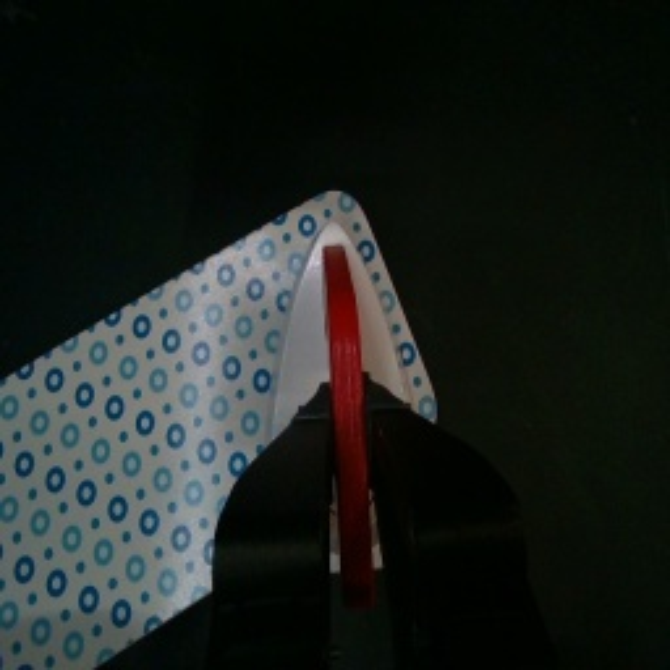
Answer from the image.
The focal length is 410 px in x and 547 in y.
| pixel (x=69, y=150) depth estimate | 19.5 centimeters |
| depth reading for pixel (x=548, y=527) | 18.1 centimeters |
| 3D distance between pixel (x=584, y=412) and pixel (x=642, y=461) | 3.1 centimeters |
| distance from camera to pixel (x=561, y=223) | 19.7 centimeters |
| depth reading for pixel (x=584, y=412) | 18.7 centimeters |
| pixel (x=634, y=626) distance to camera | 17.7 centimeters |
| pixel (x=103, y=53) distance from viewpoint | 20.3 centimeters |
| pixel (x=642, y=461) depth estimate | 18.5 centimeters |
